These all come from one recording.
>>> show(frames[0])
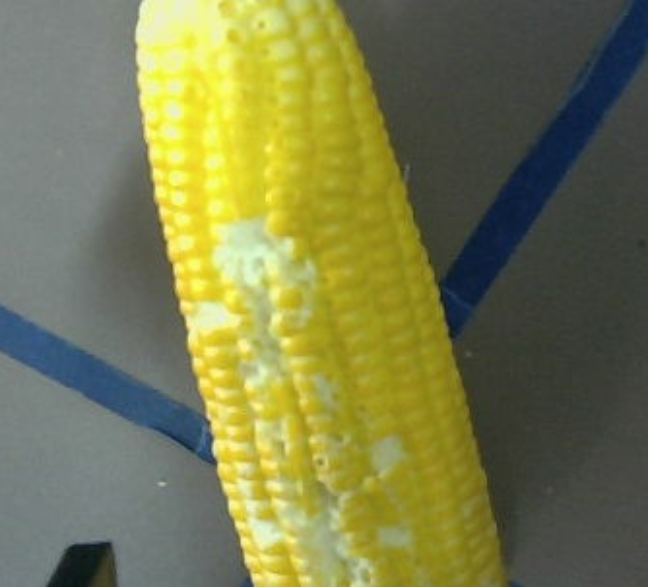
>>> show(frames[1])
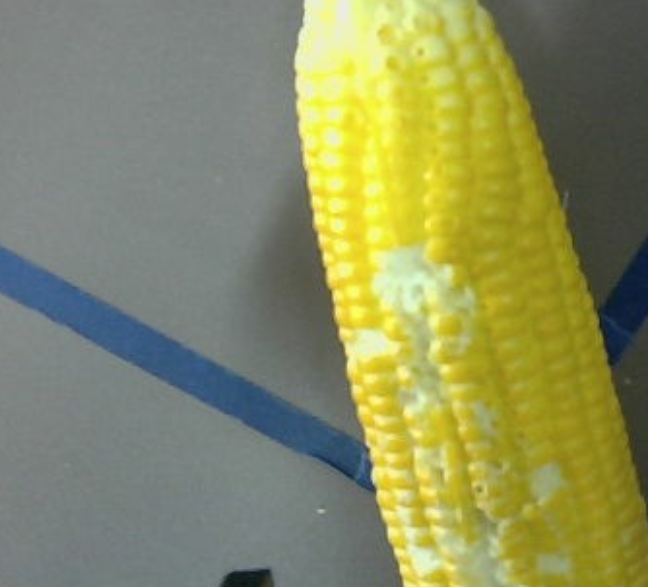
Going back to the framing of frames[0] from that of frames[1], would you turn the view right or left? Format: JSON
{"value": "right"}
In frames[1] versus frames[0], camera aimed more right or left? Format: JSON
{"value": "left"}
